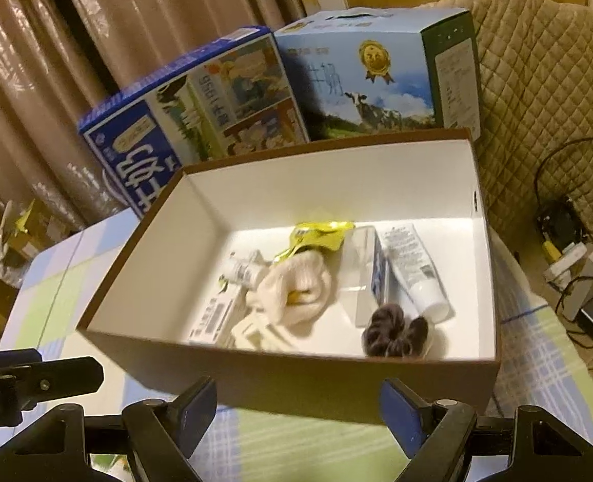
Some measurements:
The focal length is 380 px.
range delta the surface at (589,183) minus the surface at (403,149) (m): 0.28
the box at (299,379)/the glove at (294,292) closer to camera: box
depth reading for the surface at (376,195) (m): 0.42
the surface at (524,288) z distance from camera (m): 0.33
